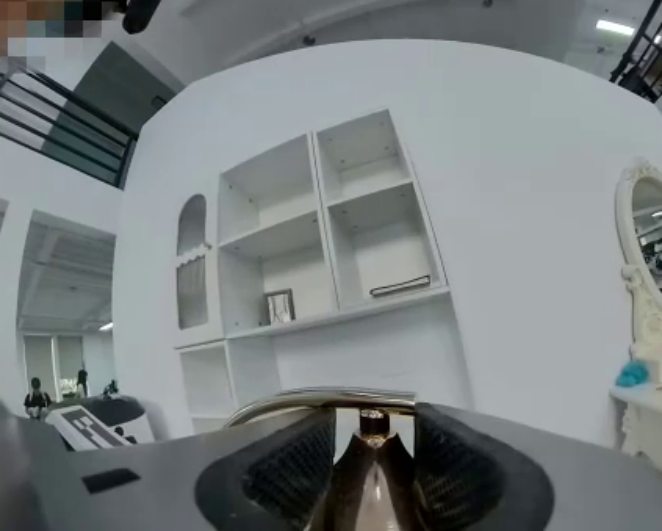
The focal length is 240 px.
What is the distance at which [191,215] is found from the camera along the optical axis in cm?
93.8

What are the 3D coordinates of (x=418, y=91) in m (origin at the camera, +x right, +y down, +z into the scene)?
(0.385, -0.860, 0.974)

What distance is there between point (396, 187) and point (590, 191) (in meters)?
0.84

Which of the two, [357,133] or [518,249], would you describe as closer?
[518,249]

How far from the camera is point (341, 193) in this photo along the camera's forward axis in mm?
928

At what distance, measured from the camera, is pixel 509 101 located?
796mm

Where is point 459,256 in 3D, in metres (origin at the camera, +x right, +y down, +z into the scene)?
(0.442, -0.040, 0.743)

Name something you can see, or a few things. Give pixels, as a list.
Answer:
- bronze cone [366, 497]

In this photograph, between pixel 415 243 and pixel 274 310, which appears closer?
pixel 415 243

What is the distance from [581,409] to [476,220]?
2.662 ft

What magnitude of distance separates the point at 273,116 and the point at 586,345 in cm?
183.3

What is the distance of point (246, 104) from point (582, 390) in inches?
90.20

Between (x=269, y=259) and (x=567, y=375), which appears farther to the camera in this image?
(x=269, y=259)

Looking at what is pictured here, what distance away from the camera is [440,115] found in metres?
0.90

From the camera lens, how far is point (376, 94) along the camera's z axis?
105.5 cm

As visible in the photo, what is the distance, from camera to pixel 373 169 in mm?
943

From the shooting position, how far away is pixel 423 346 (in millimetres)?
724

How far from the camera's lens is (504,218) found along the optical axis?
70.8 centimetres
